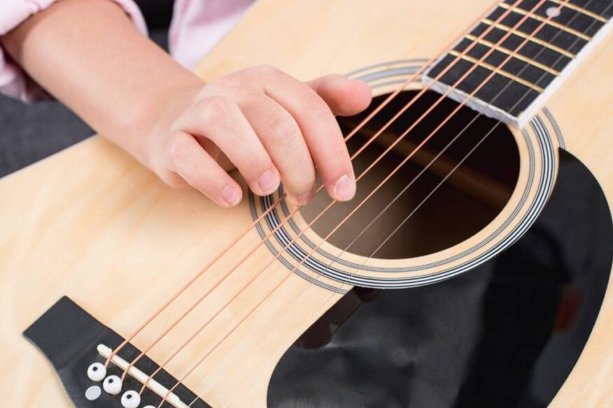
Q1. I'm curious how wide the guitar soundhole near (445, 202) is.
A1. Around 9.7 cm across.

